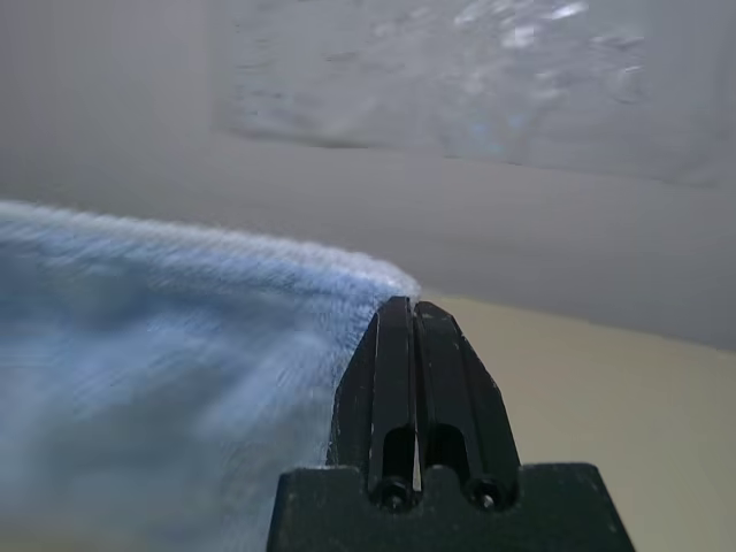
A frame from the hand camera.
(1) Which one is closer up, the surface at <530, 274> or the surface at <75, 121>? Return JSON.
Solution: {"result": "surface at <530, 274>"}
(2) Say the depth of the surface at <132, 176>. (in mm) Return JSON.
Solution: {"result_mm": 1282}
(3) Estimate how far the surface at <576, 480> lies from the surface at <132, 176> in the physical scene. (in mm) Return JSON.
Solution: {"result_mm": 1428}
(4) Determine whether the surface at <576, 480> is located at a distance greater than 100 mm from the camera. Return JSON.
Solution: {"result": false}
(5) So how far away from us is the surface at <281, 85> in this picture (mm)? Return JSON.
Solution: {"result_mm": 1102}
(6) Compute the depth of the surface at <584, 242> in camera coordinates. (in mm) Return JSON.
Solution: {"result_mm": 1019}
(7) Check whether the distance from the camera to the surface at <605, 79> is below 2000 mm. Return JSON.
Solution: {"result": true}
